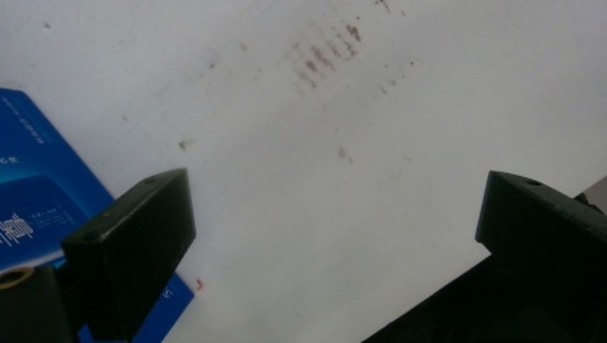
The estimated depth of the surface at [481, 143] from the camera is 10.8 in.
The surface at [458, 96] appears at a camera distance of 10.6 in.
Measured from the camera, the surface at [275, 163] is 11.1 in away.
Looking through the camera, the surface at [221, 73] is about 10.7 in away.
The estimated distance from the surface at [458, 96] to the surface at [537, 103] is 2.7 in.
